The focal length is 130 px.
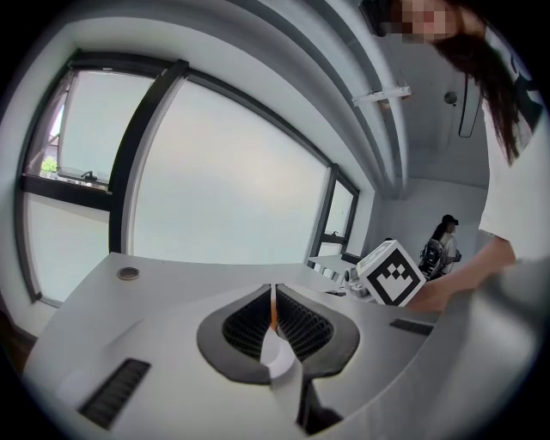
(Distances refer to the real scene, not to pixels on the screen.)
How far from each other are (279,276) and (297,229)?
76.3cm

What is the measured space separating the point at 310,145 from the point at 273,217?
2.391 feet

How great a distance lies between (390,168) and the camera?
121.6 centimetres

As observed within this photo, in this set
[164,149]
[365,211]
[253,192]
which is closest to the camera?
[164,149]

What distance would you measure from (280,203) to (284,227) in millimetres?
217

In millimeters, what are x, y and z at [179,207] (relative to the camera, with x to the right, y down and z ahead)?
(-539, -70, 631)

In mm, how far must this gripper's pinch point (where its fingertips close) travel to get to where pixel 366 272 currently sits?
93

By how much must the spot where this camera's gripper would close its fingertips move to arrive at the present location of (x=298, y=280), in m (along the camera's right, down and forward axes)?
(0.087, 0.193, 0.384)

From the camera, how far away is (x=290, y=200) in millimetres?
1095

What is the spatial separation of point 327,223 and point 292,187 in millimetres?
715

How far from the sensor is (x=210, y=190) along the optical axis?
716mm

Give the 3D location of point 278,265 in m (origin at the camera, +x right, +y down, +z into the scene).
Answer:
(0.019, 0.224, 0.622)

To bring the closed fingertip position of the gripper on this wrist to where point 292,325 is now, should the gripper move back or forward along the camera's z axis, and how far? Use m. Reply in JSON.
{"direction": "back", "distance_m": 0.031}

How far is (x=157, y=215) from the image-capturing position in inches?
22.37

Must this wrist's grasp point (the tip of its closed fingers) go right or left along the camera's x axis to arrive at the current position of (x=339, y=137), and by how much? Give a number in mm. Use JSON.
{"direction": "right", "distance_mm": 494}

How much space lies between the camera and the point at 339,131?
2.754 feet

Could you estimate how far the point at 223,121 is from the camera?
26.16 inches

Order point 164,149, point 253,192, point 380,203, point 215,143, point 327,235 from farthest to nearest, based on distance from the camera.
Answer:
point 380,203 > point 327,235 > point 253,192 > point 215,143 > point 164,149

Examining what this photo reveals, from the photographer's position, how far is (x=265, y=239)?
102.5 centimetres

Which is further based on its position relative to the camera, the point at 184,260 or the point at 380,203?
the point at 380,203

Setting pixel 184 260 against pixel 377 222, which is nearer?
pixel 184 260

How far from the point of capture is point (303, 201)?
1.195 m

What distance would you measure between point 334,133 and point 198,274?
118.1 cm

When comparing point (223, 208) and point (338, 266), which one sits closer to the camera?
point (223, 208)

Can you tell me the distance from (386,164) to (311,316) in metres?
1.864

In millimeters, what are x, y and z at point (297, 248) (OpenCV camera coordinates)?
(228, 290, 1277)

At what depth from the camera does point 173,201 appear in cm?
60.6
